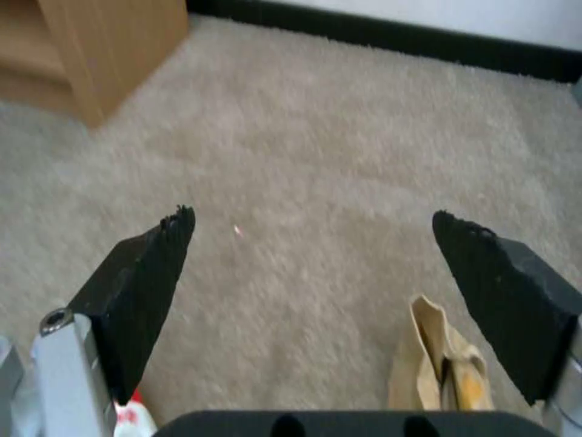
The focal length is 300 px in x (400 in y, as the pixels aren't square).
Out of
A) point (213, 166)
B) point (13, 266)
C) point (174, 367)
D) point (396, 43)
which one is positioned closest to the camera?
point (174, 367)

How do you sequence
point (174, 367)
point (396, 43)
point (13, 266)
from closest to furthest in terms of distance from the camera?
1. point (174, 367)
2. point (13, 266)
3. point (396, 43)

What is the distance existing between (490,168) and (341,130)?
9.13 inches

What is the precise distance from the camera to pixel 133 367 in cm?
7.9

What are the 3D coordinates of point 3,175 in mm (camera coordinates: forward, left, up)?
(387, 382, 42)

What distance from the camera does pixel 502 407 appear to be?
260 millimetres

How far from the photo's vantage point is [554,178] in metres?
0.447

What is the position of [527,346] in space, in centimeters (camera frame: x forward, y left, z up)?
(7.9, -6.4, -2.6)

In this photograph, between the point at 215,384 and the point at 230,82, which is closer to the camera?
the point at 215,384

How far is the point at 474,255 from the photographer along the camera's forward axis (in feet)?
0.321

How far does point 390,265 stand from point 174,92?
42.3 centimetres

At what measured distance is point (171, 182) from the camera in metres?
0.396

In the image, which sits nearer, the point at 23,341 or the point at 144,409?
the point at 144,409

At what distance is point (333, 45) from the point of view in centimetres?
66.3

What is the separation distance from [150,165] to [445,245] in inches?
15.79

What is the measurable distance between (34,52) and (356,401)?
1.803 ft

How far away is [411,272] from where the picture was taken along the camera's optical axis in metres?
0.337

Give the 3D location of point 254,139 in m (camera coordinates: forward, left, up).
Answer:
(0.457, 0.058, 0.091)

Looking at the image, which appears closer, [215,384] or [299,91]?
[215,384]

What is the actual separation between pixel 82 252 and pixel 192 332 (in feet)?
0.505

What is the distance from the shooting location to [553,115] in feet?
1.809

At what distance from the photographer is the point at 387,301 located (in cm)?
31.5

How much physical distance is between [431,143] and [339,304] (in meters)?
0.290
